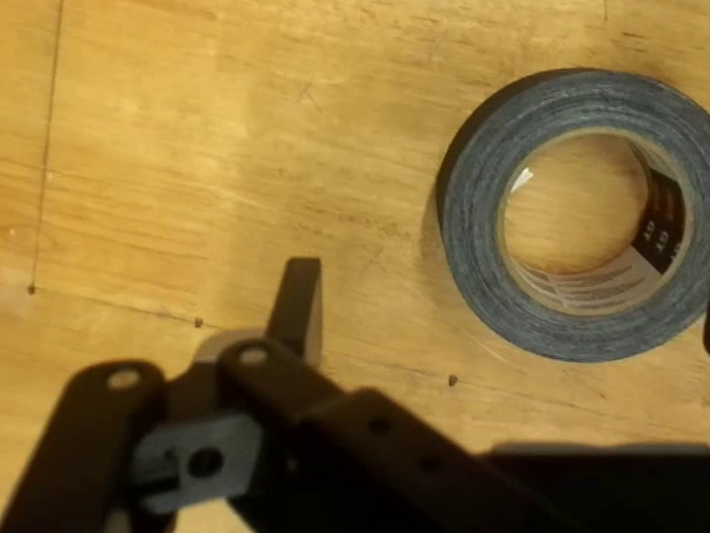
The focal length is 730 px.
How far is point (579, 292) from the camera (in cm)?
33.6
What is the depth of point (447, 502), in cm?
7.8
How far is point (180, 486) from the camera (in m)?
0.112
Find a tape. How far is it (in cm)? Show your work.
Position in the image: (597, 314)
Edge pixels: (591, 69), (591, 361)
Apparent size = 361 - 69 = 292 px
Physical size ≈ 12.6 cm
Distance from the camera = focal length × physical size / apparent size = 730 × 12.6 / 292 = 31.5 cm
